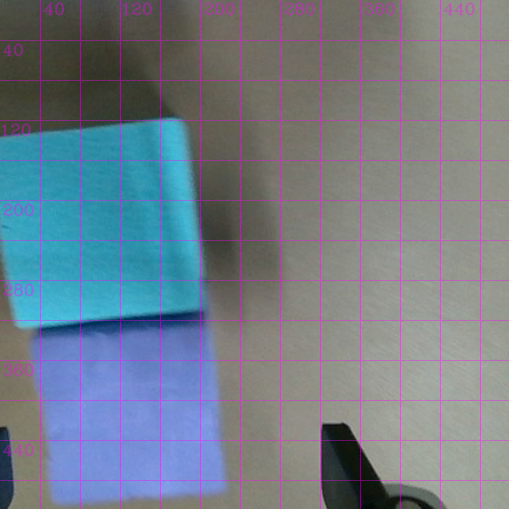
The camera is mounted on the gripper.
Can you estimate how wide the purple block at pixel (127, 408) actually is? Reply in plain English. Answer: It measures about 5.9 cm.
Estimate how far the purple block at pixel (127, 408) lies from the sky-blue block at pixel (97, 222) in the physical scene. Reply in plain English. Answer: Just about 6.2 cm.
